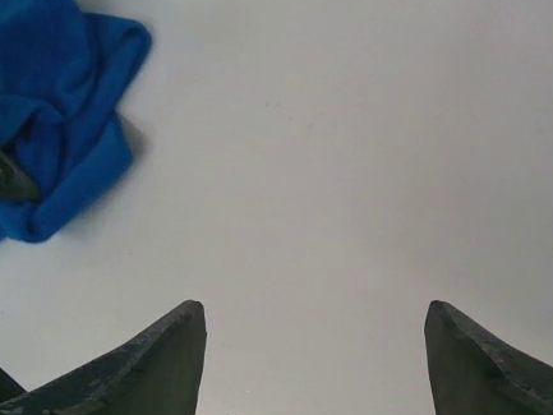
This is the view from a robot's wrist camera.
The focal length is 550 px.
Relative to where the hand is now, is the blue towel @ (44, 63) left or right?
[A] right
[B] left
[B] left
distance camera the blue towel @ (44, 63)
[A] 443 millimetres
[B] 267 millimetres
[A] 443 millimetres
